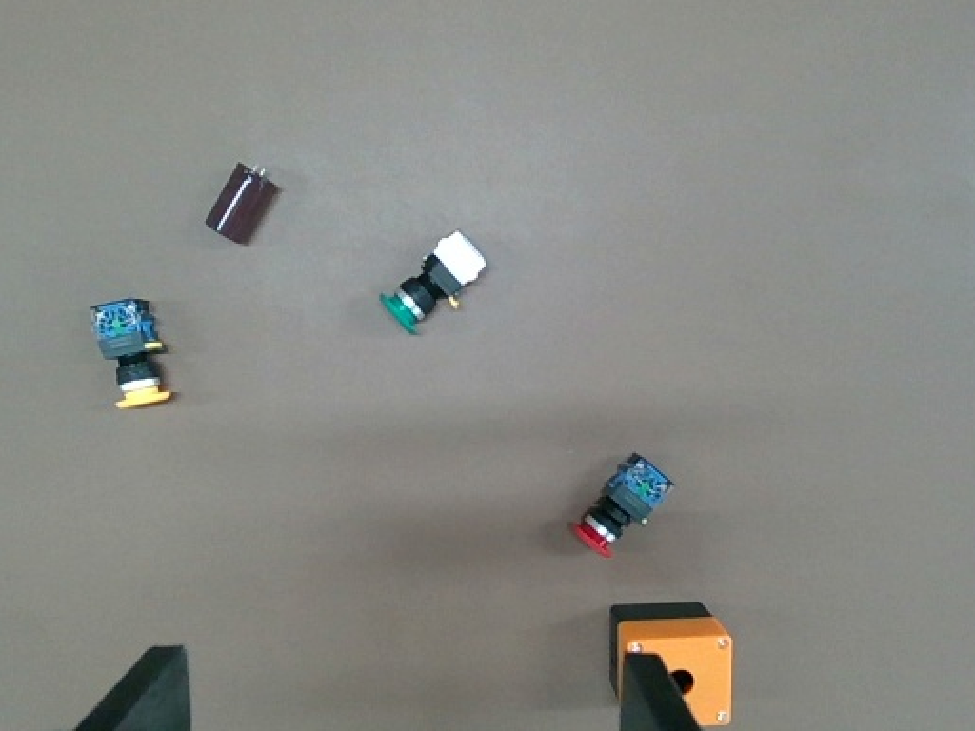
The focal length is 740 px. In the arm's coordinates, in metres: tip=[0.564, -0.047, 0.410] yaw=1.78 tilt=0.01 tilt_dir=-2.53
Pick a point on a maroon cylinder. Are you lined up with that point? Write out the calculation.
Maroon cylinder: at (250, 191)
Where the gripper would land: (442, 418)
Offset right in the picture ≈ -0.135 m
Offset up in the picture ≈ 0.169 m
Picture right, in the arm's axes = (cos(yaw), sin(yaw)) = (cos(1.78), sin(1.78)) = (-0.208, 0.978)
Picture up, in the arm's axes = (-sin(yaw), cos(yaw)) = (-0.978, -0.208)
Move = offset right · picture right + offset up · picture up = -0.135 · (-0.208, 0.978) + 0.169 · (-0.978, -0.208) = (-0.137, -0.167) m
New position = tip + move = (0.564, -0.047) + (-0.137, -0.167) = (0.427, -0.214) m
Distance to move = √((-0.137)² + (-0.167)²) = 0.216 m
Lined up (within 0.02 m)? 0.216 ≥ 0.02, so no
